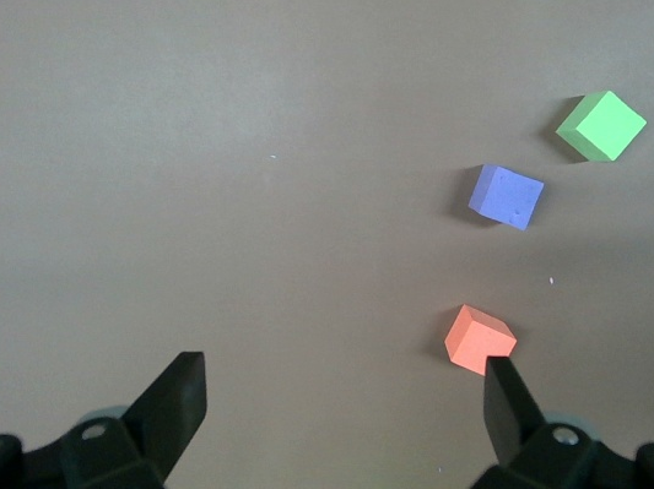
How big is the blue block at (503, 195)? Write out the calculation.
True span ≈ 7.2 cm
Edges: (476, 185), (534, 207)
Span in the image = √((534 − 476)² + (207 − 185)²) = 62 px
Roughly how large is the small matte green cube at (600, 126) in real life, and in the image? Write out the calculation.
True span ≈ 7.8 cm
Edges: (579, 152), (622, 102)
Span in the image = √((622 − 579)² + (152 − 102)²) = 66 px
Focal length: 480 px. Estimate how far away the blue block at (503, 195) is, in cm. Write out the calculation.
Depth = focal length × true span / span in the image = 480 × 7.2 / 62 = 55.7 cm
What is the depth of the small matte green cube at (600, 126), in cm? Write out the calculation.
Depth = focal length × true span / span in the image = 480 × 7.8 / 66 = 56.7 cm
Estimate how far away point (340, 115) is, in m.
0.606
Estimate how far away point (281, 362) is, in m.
0.649
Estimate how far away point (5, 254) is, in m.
0.628
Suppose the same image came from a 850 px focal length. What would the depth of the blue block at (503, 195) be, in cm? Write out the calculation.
Depth = focal length × true span / span in the image = 850 × 7.2 / 62 = 98.7 cm
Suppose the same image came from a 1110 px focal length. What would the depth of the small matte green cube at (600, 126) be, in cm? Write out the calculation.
Depth = focal length × true span / span in the image = 1110 × 7.8 / 66 = 131.2 cm
